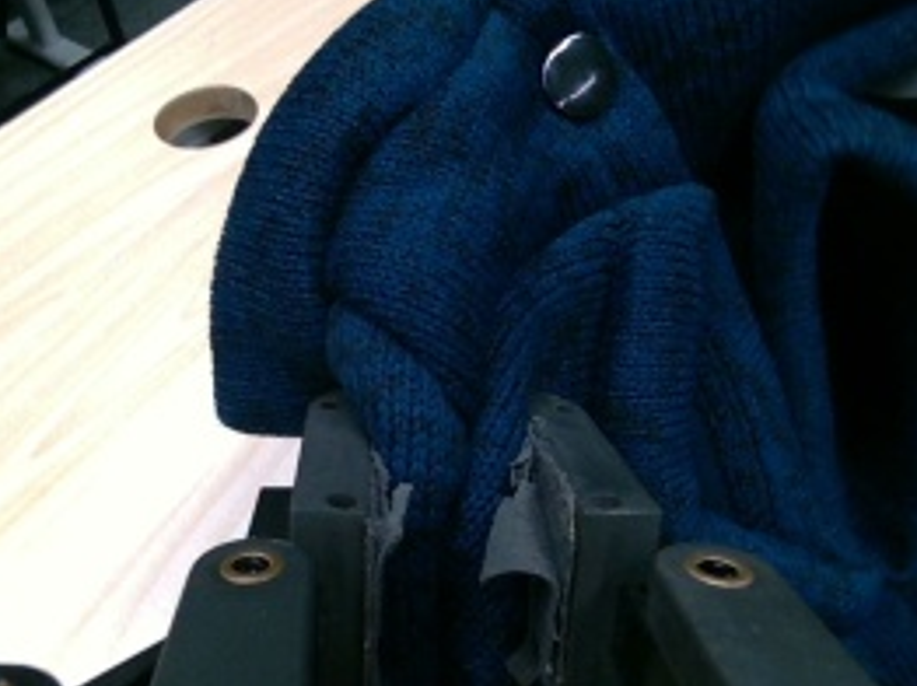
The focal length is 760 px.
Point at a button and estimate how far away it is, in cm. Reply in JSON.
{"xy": [579, 71], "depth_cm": 12.1}
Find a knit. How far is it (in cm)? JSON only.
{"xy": [446, 502], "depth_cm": 8.8}
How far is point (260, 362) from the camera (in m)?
0.108
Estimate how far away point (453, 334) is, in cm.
9.3
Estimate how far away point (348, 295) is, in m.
0.095
